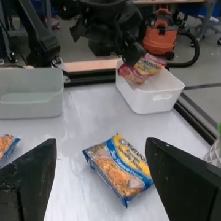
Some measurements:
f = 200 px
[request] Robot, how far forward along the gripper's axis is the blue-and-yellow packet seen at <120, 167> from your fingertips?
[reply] 22.0 centimetres
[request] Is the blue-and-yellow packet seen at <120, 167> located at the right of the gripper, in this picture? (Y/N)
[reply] Y
